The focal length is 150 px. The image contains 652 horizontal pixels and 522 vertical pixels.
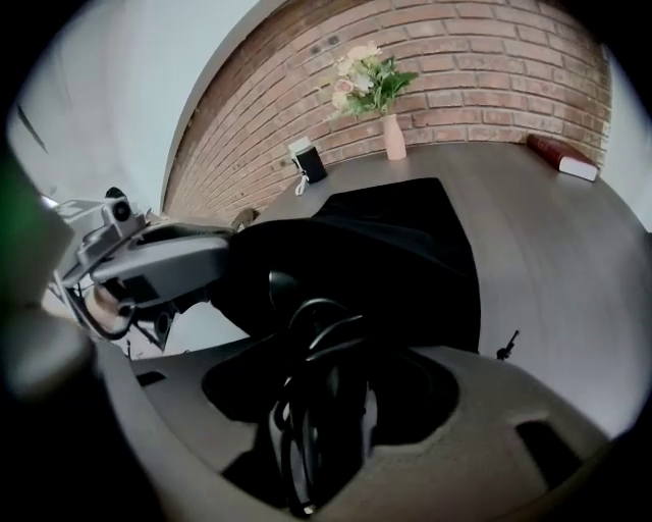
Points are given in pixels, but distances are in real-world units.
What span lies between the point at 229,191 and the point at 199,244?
1.329m

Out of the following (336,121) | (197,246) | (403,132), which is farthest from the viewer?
(336,121)

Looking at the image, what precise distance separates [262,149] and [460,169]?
0.867m

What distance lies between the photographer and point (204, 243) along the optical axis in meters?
0.073

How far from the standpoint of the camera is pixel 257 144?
0.672 metres

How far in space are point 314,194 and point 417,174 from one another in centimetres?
29.1

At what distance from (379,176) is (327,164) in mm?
378

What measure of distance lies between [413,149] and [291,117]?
509 millimetres

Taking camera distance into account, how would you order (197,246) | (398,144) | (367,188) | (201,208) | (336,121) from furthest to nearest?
(201,208) → (336,121) → (398,144) → (367,188) → (197,246)

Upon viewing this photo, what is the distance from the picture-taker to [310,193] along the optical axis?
1.561 feet

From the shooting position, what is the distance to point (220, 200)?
121.5cm

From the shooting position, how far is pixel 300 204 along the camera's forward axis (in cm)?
44.7

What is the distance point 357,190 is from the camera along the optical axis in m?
0.332

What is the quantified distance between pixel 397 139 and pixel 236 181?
1.063 meters

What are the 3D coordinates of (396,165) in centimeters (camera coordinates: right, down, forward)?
(19.6, -25.3, 37.5)

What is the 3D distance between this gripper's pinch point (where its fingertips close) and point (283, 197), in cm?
57.3

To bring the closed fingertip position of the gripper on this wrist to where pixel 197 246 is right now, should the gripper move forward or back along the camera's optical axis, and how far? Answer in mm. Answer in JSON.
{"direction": "back", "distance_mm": 37}

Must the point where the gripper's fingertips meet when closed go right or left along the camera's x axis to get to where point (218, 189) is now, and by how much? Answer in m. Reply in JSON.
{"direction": "left", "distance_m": 0.928}

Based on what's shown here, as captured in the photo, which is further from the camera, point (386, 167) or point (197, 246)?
point (386, 167)

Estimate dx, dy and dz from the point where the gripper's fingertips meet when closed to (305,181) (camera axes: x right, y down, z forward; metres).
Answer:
(-0.073, -0.318, 0.412)

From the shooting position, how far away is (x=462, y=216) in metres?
0.181

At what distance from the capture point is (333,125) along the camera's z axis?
1.644 feet

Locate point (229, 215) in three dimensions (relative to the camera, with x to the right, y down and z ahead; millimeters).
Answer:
(-982, -401, 1369)

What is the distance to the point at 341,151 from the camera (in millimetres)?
574

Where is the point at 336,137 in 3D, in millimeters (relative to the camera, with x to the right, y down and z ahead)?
(38, -482, 533)

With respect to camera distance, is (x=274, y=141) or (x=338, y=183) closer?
(x=338, y=183)

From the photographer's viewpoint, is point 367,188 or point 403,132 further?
point 403,132
